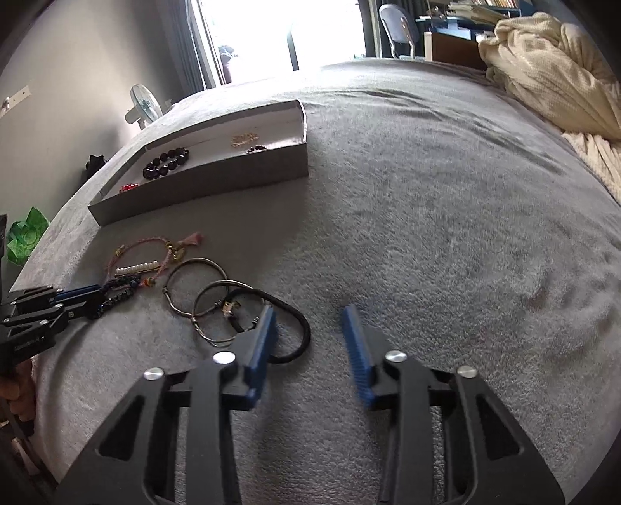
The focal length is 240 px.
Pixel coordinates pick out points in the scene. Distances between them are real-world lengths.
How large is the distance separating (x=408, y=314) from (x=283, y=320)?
0.067 metres

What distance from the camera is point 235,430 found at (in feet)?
0.286

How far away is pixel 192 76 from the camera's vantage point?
1.702 meters

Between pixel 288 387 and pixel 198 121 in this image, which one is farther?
pixel 198 121

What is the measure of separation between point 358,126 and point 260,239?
22.0cm

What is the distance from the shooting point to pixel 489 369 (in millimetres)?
86

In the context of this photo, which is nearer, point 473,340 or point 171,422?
point 171,422

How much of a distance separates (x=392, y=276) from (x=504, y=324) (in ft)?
0.254

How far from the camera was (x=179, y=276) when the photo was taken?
0.518ft

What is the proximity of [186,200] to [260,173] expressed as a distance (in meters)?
0.086

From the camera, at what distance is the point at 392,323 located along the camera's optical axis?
11.4cm

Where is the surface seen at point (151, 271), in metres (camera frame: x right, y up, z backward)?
(-0.126, -0.013, -0.164)

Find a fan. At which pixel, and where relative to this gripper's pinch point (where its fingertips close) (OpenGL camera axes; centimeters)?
[146,103], offset (-118.3, 114.6, -105.6)

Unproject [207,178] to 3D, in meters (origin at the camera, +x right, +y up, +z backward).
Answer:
(-0.096, 0.073, -0.206)

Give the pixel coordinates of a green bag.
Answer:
(27, 237)

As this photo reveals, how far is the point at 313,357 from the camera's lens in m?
0.109

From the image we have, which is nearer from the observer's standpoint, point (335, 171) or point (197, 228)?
point (197, 228)

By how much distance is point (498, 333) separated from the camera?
0.315 ft

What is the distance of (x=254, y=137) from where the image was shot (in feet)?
0.993
